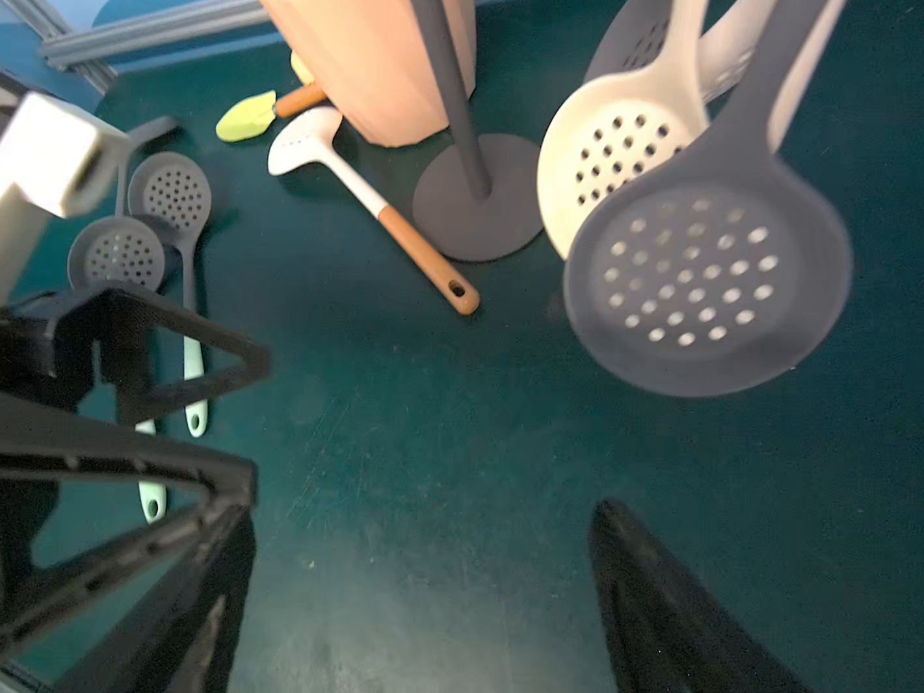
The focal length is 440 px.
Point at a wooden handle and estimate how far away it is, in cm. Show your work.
Location: (456, 288)
Opposite edges: (385, 208), (475, 310)
Apparent span = sqrt((475 - 385)^2 + (310 - 208)^2) = 136 px
Real span ≈ 12.3 cm
Distance = focal length * real span / apparent span = 440 * 12.3 / 136 = 39.8 cm
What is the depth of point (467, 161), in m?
0.381
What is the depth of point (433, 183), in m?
0.445
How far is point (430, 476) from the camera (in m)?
0.327
